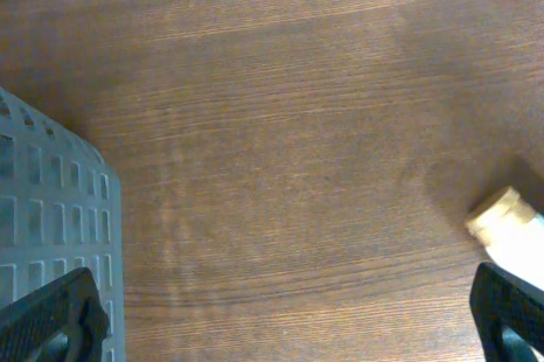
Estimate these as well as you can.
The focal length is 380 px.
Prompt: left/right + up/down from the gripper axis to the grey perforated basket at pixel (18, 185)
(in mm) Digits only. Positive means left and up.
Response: (155, -40)

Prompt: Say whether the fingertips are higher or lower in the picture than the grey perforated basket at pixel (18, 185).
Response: lower

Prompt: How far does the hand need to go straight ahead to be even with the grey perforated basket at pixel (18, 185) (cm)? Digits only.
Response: 11.6

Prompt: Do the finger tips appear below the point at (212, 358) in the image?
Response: no

